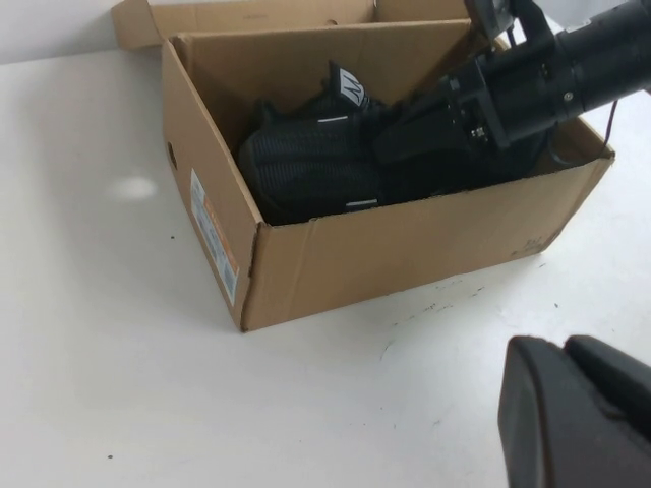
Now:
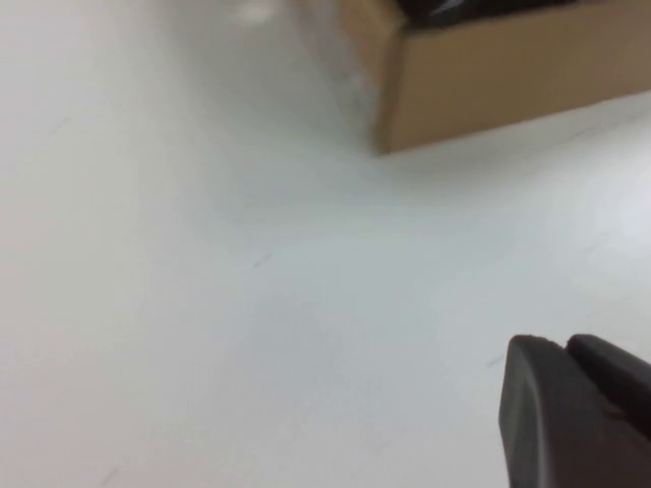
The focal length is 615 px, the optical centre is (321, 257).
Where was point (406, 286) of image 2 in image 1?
[268, 467]
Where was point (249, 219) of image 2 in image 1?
[106, 402]
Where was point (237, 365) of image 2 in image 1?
out of view
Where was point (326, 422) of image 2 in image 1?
out of view
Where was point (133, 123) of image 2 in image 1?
out of view
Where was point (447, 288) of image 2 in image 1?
[308, 466]
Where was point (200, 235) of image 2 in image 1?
[50, 423]
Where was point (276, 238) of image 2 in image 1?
[133, 422]
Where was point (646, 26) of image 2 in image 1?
[469, 221]
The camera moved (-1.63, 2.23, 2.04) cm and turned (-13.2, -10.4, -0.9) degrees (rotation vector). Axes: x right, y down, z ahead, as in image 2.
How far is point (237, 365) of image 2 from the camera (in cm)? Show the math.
Match in image 1: out of view, so can't triangulate
Estimated depth ≈ 38.5 cm
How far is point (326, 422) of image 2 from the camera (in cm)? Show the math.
Match in image 1: out of view, so can't triangulate
Estimated depth ≈ 37.1 cm
